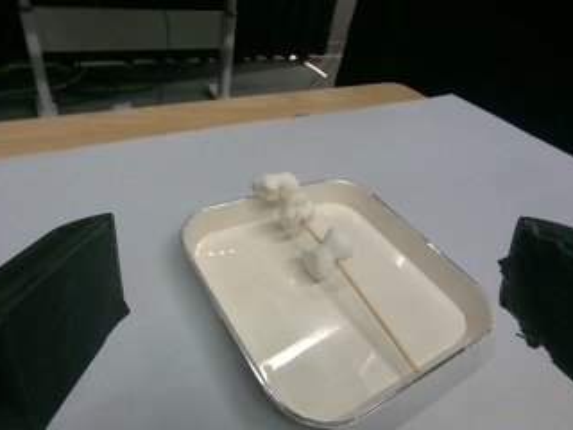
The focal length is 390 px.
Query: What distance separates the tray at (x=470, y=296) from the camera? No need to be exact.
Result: Around 24 cm.
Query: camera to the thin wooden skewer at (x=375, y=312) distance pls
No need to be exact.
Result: Around 22 cm.
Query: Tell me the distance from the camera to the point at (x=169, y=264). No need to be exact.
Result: Around 23 cm.
